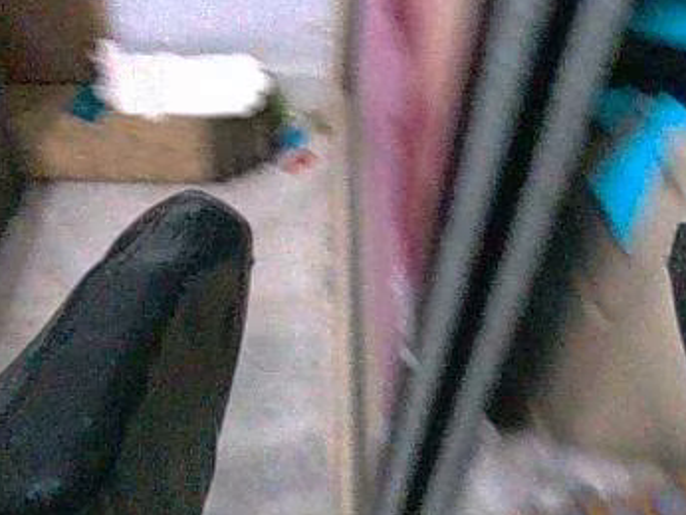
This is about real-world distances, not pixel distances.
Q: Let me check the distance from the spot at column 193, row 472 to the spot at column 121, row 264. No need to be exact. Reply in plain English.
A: 22 millimeters
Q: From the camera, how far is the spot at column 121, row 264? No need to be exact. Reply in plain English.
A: 79 millimeters, roughly.
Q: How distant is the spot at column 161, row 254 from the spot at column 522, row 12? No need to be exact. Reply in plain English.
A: Roughly 303 millimeters.
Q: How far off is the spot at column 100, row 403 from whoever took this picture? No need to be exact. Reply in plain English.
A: Roughly 63 millimeters from the viewpoint.
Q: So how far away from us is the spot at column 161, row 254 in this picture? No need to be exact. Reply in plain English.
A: Maybe 80 millimeters.
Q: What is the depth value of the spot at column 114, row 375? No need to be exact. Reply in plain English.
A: Approximately 65 millimeters.
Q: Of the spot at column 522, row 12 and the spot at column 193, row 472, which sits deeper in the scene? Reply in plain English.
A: The spot at column 522, row 12 is farther.
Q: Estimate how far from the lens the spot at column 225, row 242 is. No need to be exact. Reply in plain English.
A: Maybe 91 millimeters.
